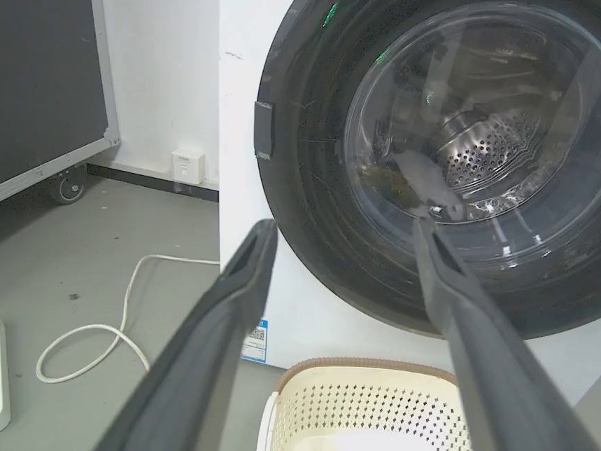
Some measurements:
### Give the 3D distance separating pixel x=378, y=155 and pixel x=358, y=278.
approximately 0.161 m

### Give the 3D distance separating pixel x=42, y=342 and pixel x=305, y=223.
approximately 0.603 m

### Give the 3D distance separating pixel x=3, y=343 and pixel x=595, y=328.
approximately 0.982 m

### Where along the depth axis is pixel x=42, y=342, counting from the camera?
approximately 0.709 m

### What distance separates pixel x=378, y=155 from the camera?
approximately 0.423 m

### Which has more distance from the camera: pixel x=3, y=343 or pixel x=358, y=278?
pixel x=3, y=343

